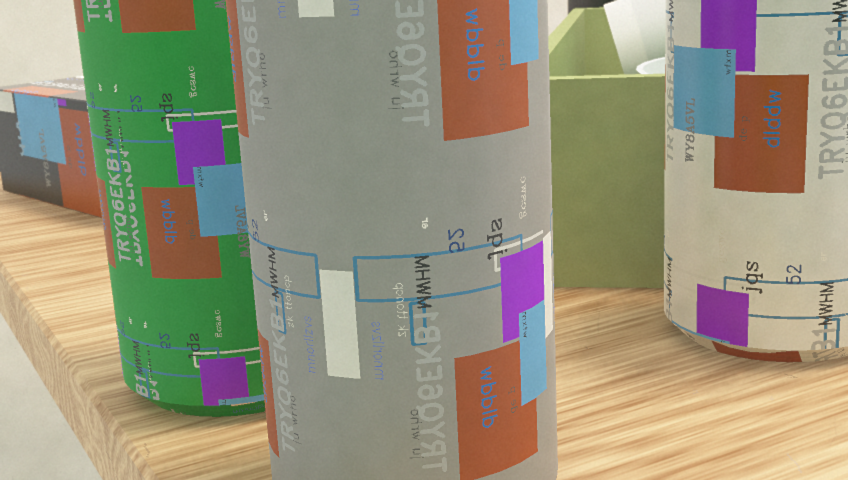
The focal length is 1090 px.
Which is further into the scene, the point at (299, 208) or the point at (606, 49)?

point at (606, 49)

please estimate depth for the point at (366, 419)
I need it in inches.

8.5

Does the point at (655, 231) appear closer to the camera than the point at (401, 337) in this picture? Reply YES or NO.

NO

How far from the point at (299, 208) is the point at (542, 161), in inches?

2.0

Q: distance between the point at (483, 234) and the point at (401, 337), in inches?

1.0

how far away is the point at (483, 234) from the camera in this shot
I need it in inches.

8.3

